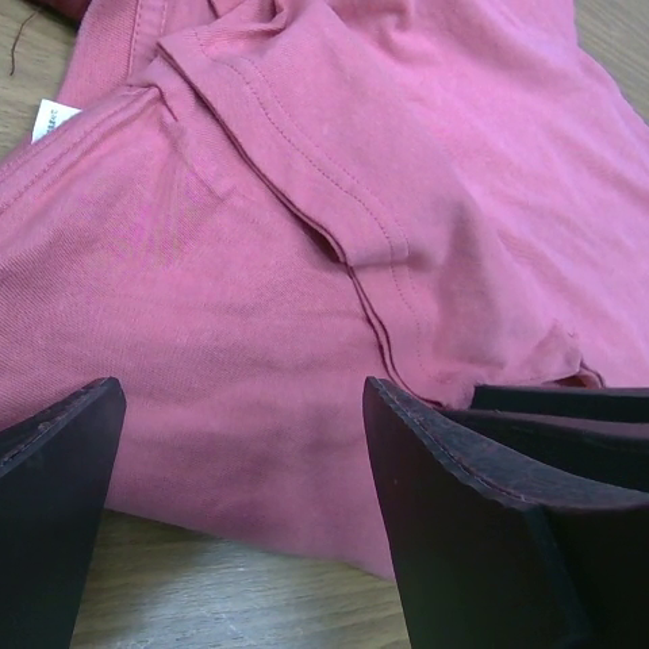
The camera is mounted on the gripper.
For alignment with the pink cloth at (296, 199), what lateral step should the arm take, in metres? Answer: Something like 0.018 metres right.
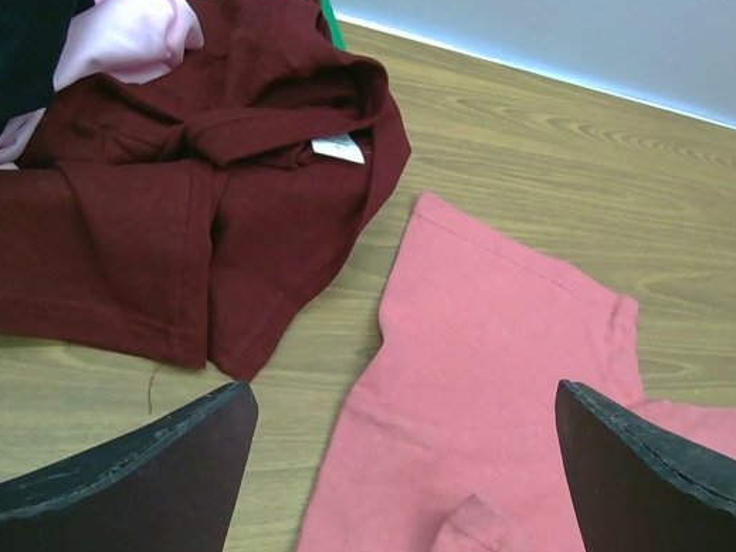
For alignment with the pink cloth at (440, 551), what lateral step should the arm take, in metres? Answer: Something like 0.013 metres right.
